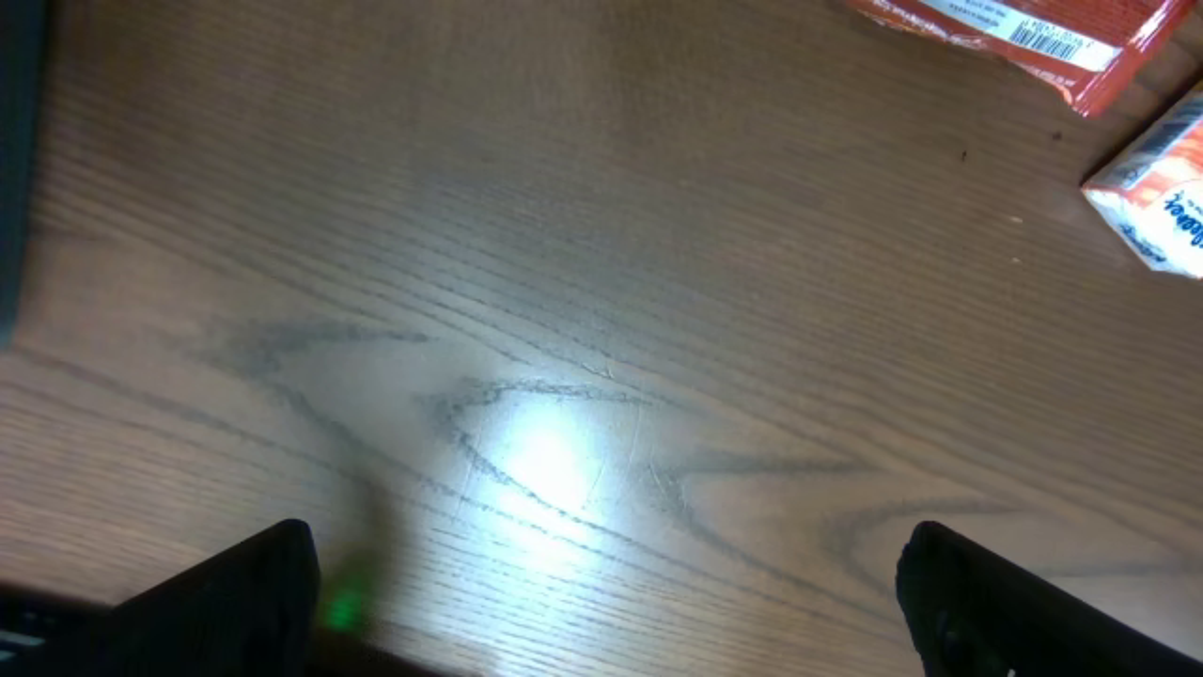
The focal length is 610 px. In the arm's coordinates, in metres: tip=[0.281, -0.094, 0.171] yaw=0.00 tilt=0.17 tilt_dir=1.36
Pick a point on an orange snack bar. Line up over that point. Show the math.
Orange snack bar: pixel (1079, 44)
Spot straight below the gripper: (589, 298)
Offset right in the image ≈ 0.181 m
Offset up in the image ≈ 0.102 m
Image right, in the arm's axes = (cos(yaw), sin(yaw)) = (cos(0.00), sin(0.00)) = (1.000, 0.000)
Image up, in the arm's axes = (-sin(yaw), cos(yaw)) = (0.000, 1.000)
Move = offset right × image right + offset up × image up = 0.181 × (1.000, 0.000) + 0.102 × (0.000, 1.000) = (0.181, 0.102) m
New position = tip + move = (0.281, -0.094) + (0.181, 0.102) = (0.462, 0.008) m
Distance to move = √(0.181² + 0.102²) = 0.208 m
Lined up to begin with (within 0.02 m)? 0.208 ≥ 0.02, so no
